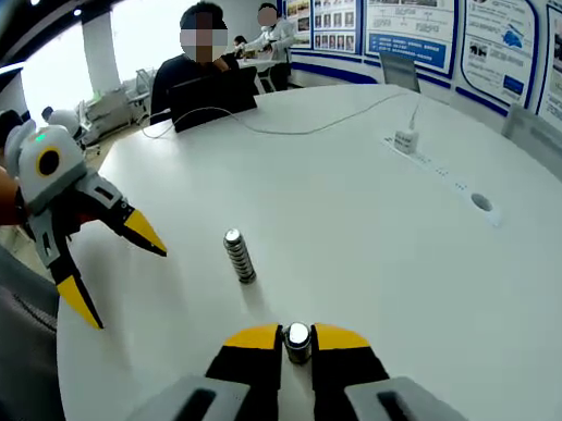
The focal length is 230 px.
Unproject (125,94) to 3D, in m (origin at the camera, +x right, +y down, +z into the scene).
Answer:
(-2.855, -2.119, 3.071)

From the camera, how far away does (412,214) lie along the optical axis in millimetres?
241

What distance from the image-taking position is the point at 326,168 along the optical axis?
325 mm

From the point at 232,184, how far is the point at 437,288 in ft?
0.907

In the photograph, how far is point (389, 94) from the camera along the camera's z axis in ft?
2.354

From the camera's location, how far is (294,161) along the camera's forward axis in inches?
13.50

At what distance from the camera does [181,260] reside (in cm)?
21.8

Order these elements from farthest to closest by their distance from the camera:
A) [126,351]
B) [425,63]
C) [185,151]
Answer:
1. [425,63]
2. [185,151]
3. [126,351]

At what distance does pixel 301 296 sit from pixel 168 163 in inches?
13.50

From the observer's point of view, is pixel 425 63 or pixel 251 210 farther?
pixel 425 63

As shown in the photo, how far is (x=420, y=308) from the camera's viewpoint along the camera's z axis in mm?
156

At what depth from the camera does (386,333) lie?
147 mm

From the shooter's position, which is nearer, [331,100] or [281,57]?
[331,100]

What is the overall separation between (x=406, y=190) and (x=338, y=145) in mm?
151

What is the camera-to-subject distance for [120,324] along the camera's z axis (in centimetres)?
16.0

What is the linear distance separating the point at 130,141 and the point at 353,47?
281.9cm

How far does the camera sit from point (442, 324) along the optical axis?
0.140 metres

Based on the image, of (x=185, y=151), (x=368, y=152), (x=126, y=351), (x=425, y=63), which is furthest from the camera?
(x=425, y=63)

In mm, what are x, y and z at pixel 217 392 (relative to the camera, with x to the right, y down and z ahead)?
(-19, 51, 48)

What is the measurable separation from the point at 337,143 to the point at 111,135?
4.734 meters

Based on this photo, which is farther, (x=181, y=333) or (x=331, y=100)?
(x=331, y=100)

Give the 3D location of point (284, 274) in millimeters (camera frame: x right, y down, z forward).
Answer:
(3, 57, 198)

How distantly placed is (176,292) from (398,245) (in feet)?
0.727
